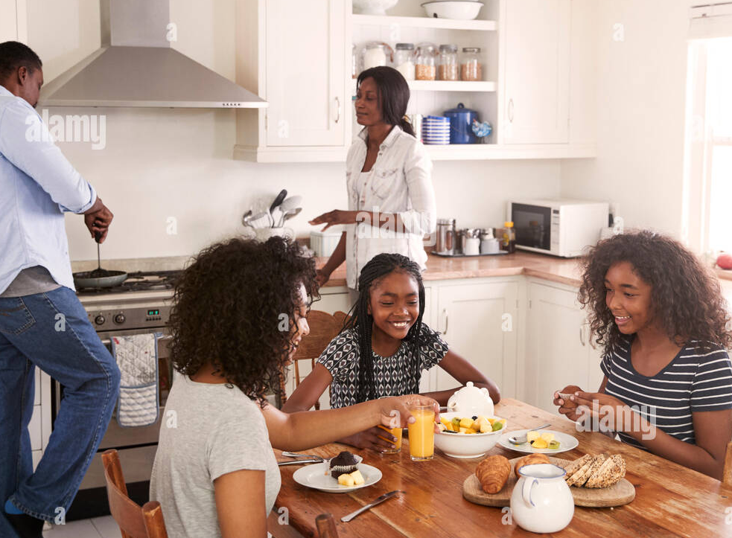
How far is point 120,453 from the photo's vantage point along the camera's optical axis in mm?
3517

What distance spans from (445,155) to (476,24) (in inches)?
24.0

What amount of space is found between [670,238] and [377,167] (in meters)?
1.38

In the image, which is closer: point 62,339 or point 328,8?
point 62,339

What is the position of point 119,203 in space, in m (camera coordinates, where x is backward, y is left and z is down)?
(-3.99, 1.03, -0.27)

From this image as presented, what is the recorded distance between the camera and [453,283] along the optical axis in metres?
4.05

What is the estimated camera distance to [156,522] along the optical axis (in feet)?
4.86

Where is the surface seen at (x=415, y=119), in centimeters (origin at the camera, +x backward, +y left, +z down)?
(-430, -22, -68)

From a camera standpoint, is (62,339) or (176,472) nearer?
(176,472)

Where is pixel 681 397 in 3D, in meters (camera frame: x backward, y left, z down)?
(-2.15, -0.72, 0.29)

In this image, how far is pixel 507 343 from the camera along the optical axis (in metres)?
4.24

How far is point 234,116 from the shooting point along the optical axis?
4148mm

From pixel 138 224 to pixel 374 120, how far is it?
1.20 meters

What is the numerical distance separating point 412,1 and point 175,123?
125 cm

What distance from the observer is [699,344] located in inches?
85.3

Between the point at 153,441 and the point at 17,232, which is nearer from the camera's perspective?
the point at 17,232

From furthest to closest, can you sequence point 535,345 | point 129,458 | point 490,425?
1. point 535,345
2. point 129,458
3. point 490,425

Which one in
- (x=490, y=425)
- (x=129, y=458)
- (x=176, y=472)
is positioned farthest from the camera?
(x=129, y=458)

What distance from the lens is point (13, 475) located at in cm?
320

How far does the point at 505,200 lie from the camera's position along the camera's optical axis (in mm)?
4813

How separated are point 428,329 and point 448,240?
6.24 feet

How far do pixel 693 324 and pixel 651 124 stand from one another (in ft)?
7.49

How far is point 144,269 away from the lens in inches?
159
